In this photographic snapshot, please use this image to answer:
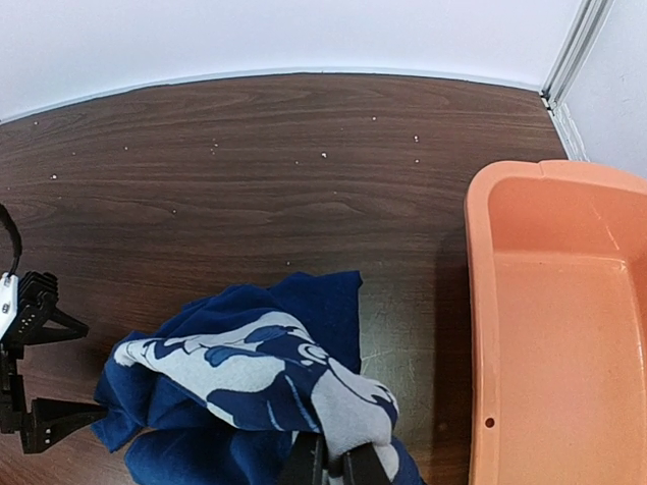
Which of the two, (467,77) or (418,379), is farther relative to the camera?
(467,77)

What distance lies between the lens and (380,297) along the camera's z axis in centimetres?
31.1

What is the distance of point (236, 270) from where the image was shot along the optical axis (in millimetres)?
330

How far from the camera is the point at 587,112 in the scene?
0.39 meters

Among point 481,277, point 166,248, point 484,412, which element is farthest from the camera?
point 166,248

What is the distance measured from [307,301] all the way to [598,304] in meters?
0.31

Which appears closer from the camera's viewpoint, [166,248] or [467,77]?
[166,248]

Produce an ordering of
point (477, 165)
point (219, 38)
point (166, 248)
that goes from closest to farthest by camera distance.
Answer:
1. point (166, 248)
2. point (477, 165)
3. point (219, 38)

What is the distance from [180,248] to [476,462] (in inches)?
12.80

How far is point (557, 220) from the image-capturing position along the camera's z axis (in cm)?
26.8

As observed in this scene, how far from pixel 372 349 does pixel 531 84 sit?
491 mm

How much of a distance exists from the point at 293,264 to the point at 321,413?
0.825ft

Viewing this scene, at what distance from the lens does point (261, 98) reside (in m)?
0.44

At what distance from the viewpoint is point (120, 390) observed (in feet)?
0.67

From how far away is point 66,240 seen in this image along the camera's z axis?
359 mm

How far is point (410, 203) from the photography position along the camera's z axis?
1.160ft

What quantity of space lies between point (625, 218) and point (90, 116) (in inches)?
29.40

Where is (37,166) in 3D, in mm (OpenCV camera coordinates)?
(-476, -125, 427)

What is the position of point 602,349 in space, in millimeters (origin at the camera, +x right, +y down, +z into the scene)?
(285, 111, 261)

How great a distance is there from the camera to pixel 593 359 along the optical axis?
258 millimetres

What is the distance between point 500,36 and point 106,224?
592mm

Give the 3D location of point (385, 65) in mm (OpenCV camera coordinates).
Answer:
(93, -265, 467)

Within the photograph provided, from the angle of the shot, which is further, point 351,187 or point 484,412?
point 351,187
